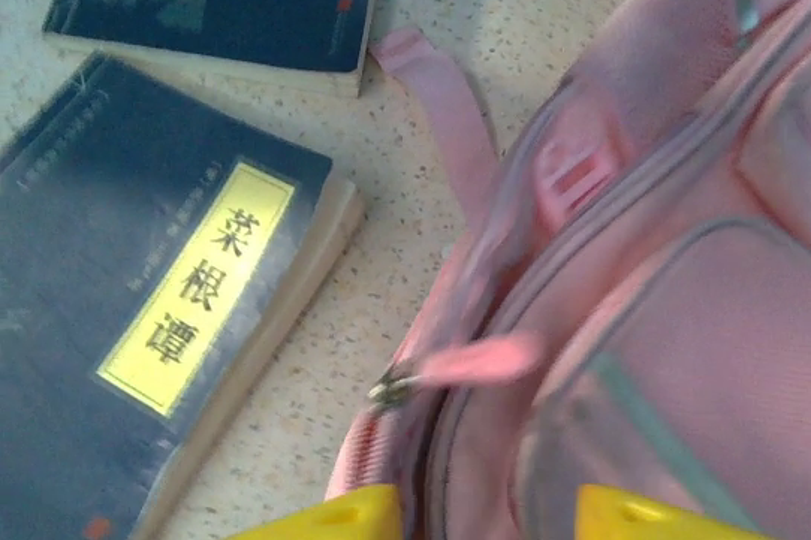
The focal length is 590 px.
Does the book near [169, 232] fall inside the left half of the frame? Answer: Yes.
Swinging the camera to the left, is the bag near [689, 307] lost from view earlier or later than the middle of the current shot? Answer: Earlier.
